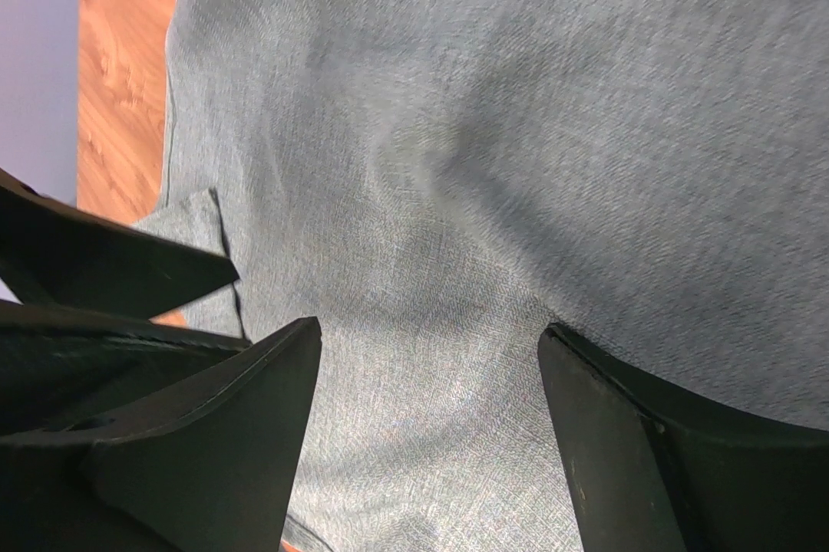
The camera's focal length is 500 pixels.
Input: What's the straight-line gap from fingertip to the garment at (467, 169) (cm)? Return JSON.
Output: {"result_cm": 5.6}
